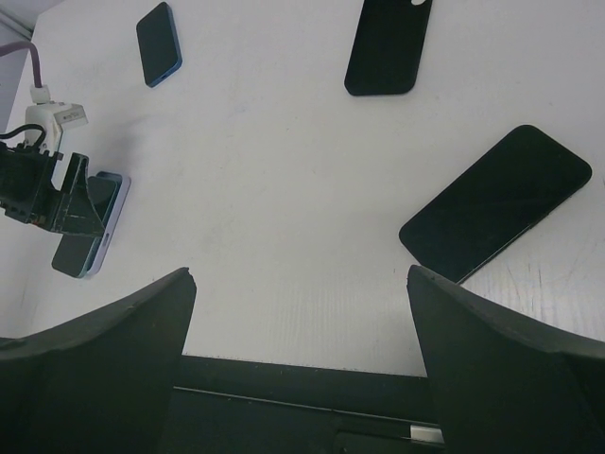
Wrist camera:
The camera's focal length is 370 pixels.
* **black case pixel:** 388,43
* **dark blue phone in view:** yes
